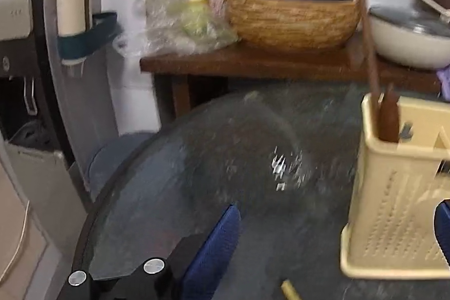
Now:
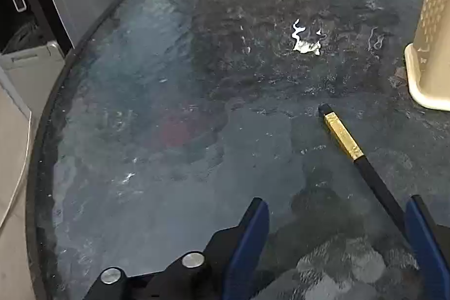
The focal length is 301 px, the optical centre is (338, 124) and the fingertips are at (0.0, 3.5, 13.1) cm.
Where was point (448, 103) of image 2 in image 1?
[367, 271]
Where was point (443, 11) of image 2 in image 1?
[354, 220]
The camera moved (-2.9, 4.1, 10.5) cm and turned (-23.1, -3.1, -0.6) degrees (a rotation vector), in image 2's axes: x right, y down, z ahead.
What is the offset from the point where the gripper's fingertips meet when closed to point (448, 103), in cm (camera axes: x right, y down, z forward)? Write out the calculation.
Same point in image 1: (367, 271)
Lens distortion: noticeable, but triangulation still works here
Without the rotation = (367, 271) rotated by (23.1, 3.1, 0.6) degrees = (379, 140)
Parallax in x = 379 − 448 = -69 px
Pixels from centre = 379 − 338 = 41 px
Depth = (focal length × move right − pixels from centre × move ahead) ÷ parallax = (301 × (-2.9) − 41 × 10.5) ÷ (-69) = (-872.9 − 430.5) ÷ (-69) = -1303.4 ÷ (-69) = 18.9 cm
Right of the camera ≈ 7.2 cm
Down from the camera ≈ -1.4 cm
From the fingertips = (right, down, depth) − fingertips = (7.2, -1.4, 18.9) − (0.0, 3.5, 13.1) = (7.2, -4.9, 5.8) cm
Between the fingers? no
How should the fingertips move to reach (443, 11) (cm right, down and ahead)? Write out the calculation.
Same point in image 1: (354, 220)
Lens distortion: too large to triangulate
Estimated depth ≈ 14.4 cm
Right of the camera ≈ 5.5 cm
Down from the camera ≈ -5.9 cm
From the fingertips = (right, down, depth) − fingertips = (5.5, -5.9, 14.4) − (0.0, 3.5, 13.1) = (5.5, -9.4, 1.3) cm
Between the fingers? no
